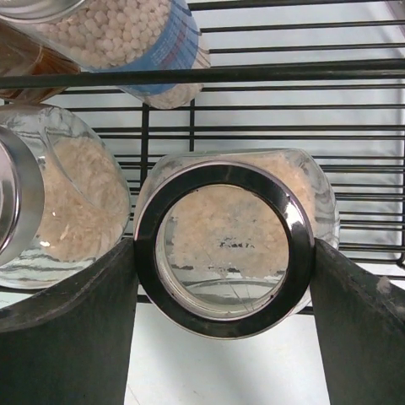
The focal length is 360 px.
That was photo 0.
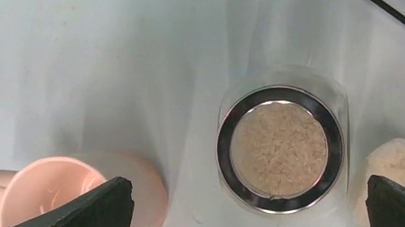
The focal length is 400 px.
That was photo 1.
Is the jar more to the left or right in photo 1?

right

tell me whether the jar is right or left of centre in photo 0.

left

